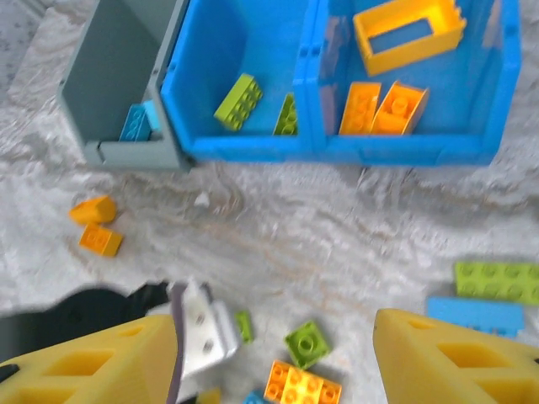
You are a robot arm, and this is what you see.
Left or right: which direction should I push the grey-blue bin at (109,76) to widen its gap from the photo's centre line?
left
Placing cropped thumbnails of the small green block at (307,343) and the long lime block at (497,282) side by side in their original left-to-right order, which would be at the right end, the small green block at (307,343) or the long lime block at (497,282)?
the long lime block
Which direction, left or right, would you tug the grey-blue bin at (109,76) to get it nearer the middle of the image?
right
